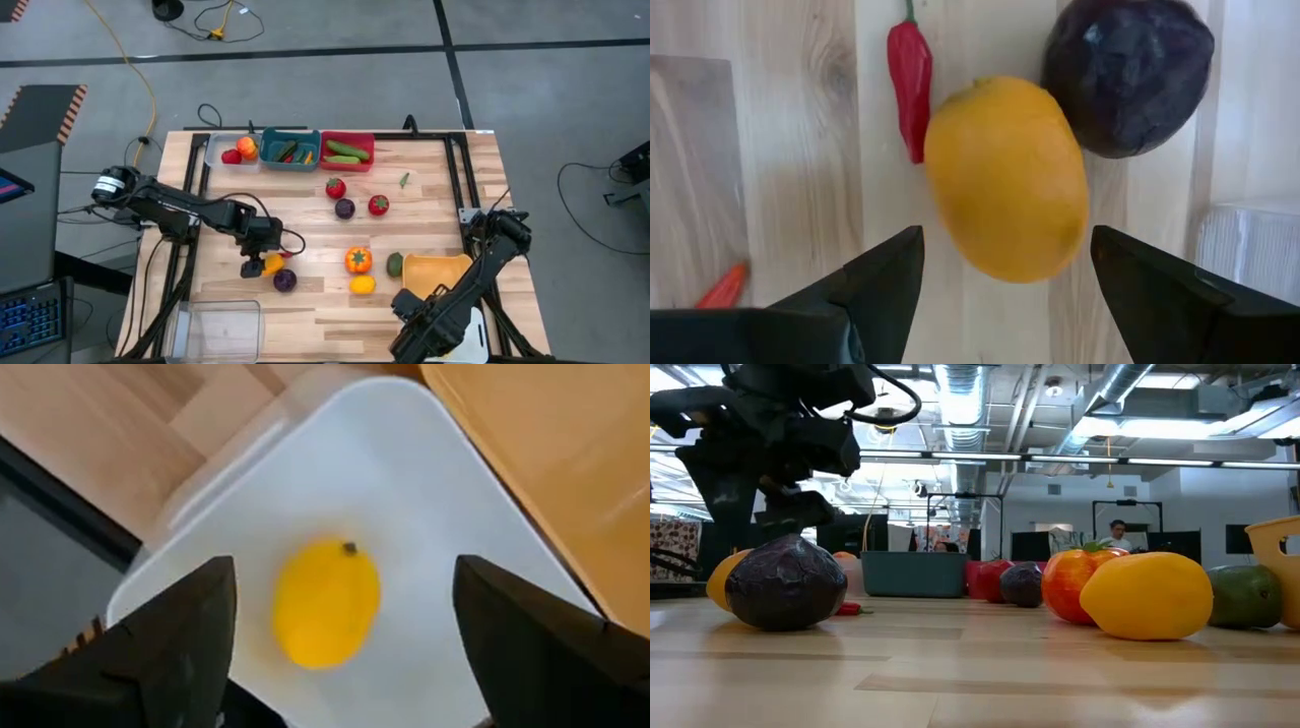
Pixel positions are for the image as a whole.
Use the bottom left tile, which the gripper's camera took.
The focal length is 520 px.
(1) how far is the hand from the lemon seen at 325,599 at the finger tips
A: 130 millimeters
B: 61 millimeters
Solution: A
